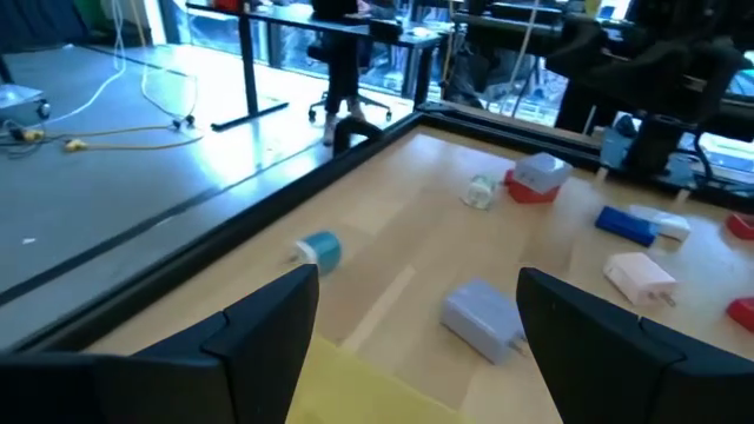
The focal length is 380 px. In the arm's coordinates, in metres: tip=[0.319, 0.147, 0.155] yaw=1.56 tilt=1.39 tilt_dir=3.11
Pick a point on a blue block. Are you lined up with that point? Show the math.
Blue block: pixel (619, 223)
Where the gripper would land, going straight down: below the image
Error right in the image: about 0.284 m
Error up in the image: about 0.290 m
Image right, in the arm's axes = (cos(yaw), sin(yaw)) = (cos(1.56), sin(1.56)) = (0.011, 1.000)
Image up, in the arm's axes = (-sin(yaw), cos(yaw)) = (-1.000, 0.011)
Move = error right * image right + error up * image up = 0.284 * (0.011, 1.000) + 0.290 * (-1.000, 0.011) = (-0.287, 0.287) m
Goal = tip + move = (0.319, 0.147) + (-0.287, 0.287) = (0.032, 0.434) m
Distance to move = sqrt((-0.287)^2 + 0.287^2) = 0.406 m
Lined up (within 0.02 m)? 0.406 >= 0.02, so no
